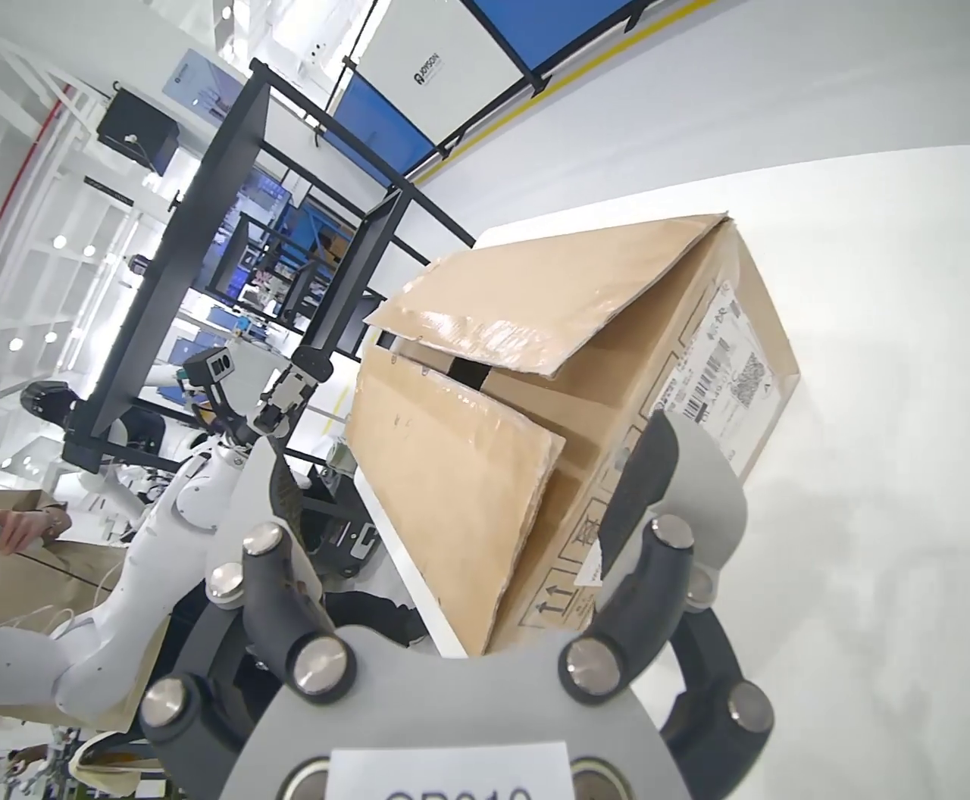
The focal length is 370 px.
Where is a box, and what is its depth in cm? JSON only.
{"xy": [493, 473], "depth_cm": 18.7}
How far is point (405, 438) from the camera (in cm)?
27.6
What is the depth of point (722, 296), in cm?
17.5
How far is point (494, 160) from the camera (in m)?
2.522
